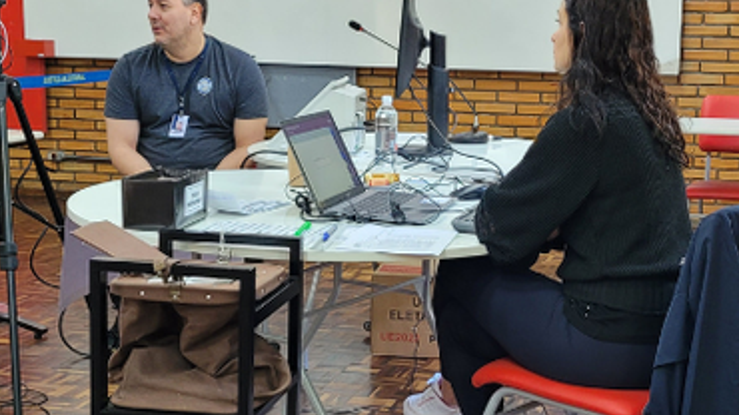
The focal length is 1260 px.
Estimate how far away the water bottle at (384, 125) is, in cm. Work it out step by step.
Edges: (386, 95), (386, 156)
Physical size ≈ 18.6 cm
Apparent size = 156 − 95 = 61 px
Distance from the camera = focal length × physical size / apparent size = 1260 × 18.6 / 61 = 384.2 cm
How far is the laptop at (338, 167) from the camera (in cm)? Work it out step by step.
Edges: (288, 118), (420, 224)
Physical size ≈ 39.5 cm
Apparent size = √((420 − 288)² + (224 − 118)²) = 169 px
Distance from the camera = focal length × physical size / apparent size = 1260 × 39.5 / 169 = 294.5 cm
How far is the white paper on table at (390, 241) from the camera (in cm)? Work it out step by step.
Edges: (332, 236), (451, 242)
Physical size ≈ 23.9 cm
Apparent size = √((451 − 332)² + (242 − 236)²) = 119 px
Distance from the camera = focal length × physical size / apparent size = 1260 × 23.9 / 119 = 253.1 cm
